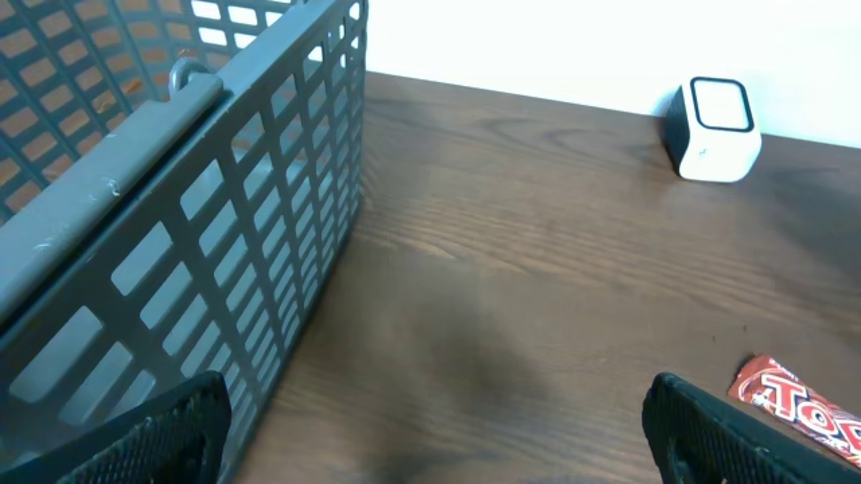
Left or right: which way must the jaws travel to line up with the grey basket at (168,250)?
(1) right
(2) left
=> 2
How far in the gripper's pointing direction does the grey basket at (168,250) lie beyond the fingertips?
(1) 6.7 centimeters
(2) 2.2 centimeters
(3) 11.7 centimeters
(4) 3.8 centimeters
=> 1
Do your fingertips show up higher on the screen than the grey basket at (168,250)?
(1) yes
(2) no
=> 2
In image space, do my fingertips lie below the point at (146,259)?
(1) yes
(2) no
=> 1
